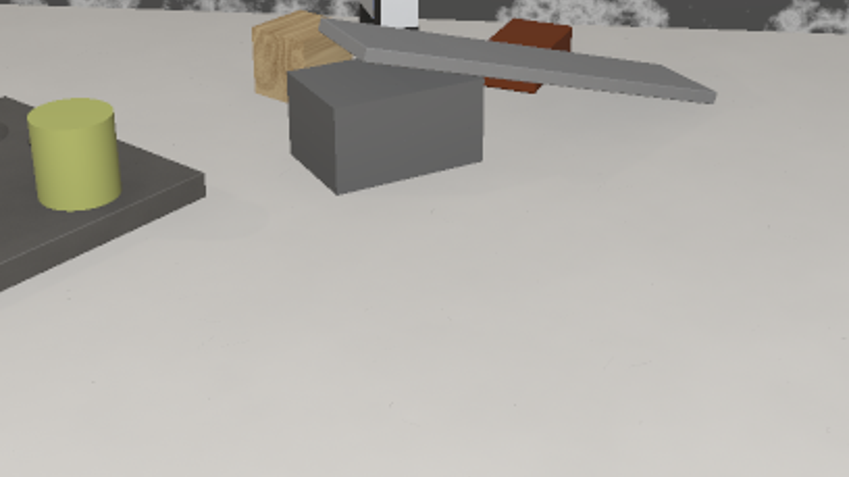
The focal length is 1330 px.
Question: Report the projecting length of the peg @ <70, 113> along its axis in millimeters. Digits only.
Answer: 42

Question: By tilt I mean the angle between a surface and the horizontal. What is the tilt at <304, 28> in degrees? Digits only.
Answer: 1

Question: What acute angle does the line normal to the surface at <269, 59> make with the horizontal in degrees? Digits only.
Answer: 0

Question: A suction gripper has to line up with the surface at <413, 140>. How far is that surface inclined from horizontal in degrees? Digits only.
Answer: 90

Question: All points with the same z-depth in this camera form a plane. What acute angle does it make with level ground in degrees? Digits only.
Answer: 62

